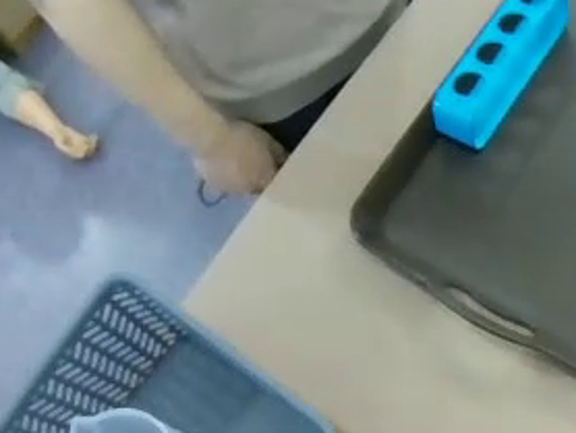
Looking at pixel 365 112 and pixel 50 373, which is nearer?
pixel 50 373

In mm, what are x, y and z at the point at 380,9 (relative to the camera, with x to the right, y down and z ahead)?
(95, -222, 779)

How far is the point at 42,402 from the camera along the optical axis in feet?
1.83

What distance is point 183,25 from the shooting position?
718 mm

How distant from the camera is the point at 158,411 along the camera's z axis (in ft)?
2.06

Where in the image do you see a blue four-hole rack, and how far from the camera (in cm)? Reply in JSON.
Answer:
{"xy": [498, 59], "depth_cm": 61.6}

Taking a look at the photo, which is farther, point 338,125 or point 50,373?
point 338,125

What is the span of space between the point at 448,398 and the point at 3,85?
1857mm

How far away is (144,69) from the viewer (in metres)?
0.70

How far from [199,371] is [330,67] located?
0.35 meters

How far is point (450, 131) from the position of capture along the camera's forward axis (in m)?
0.64

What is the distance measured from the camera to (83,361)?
574 mm

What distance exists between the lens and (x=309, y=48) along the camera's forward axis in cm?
75.9

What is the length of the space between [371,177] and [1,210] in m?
1.64

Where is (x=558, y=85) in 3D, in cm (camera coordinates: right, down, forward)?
(24.6, -12.3, 65.5)

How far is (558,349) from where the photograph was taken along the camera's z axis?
553 millimetres

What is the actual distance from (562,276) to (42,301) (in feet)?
5.09

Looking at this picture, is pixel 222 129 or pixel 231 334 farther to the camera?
pixel 222 129
